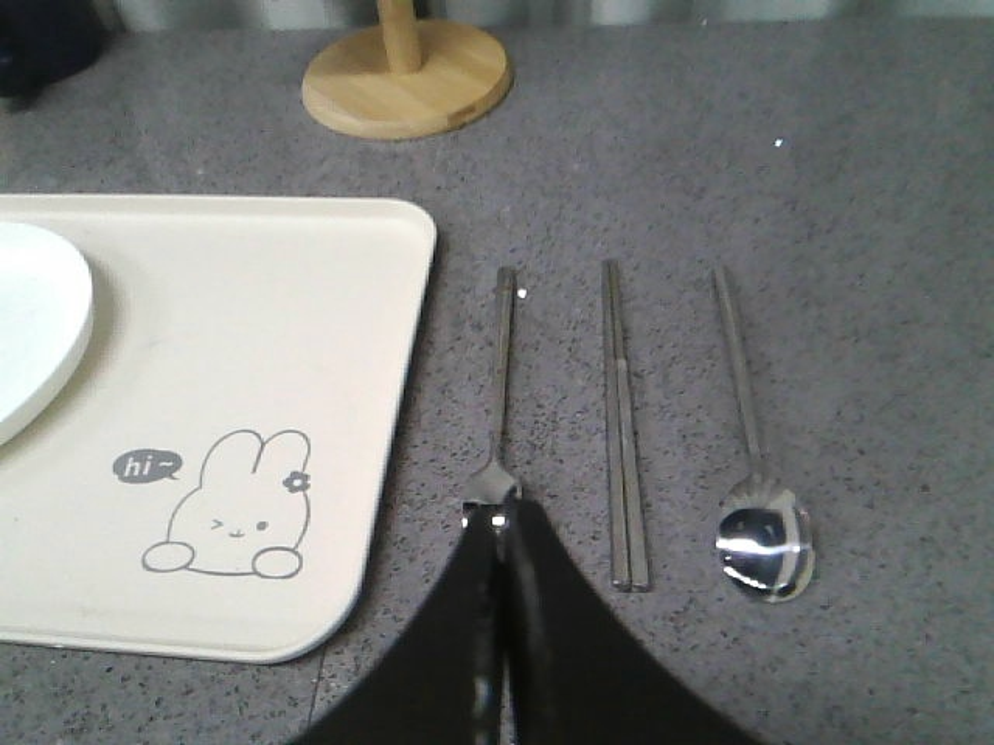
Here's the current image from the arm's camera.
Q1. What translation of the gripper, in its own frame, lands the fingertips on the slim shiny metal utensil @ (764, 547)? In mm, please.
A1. Right by 103 millimeters, then down by 107 millimeters, then forward by 160 millimeters.

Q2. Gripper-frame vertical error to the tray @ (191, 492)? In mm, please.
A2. Down by 104 millimeters.

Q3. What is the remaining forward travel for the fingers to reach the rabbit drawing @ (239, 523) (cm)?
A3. Approx. 18.1 centimeters.

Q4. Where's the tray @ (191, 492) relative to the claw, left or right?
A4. Left.

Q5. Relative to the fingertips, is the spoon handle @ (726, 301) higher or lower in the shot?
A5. Higher.

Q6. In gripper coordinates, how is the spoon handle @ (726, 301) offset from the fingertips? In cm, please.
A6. Right by 11.4 centimeters, then down by 4.1 centimeters, then forward by 27.8 centimeters.

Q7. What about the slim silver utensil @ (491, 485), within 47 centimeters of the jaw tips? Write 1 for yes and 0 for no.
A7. 1

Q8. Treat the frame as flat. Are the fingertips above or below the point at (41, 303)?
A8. Below.

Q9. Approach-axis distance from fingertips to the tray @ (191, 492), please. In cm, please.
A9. Approx. 19.6 centimeters.

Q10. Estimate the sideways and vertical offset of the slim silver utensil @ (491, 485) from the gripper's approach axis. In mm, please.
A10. Left by 5 millimeters, then down by 98 millimeters.

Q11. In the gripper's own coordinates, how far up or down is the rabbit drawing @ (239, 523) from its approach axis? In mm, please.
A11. Down by 111 millimeters.

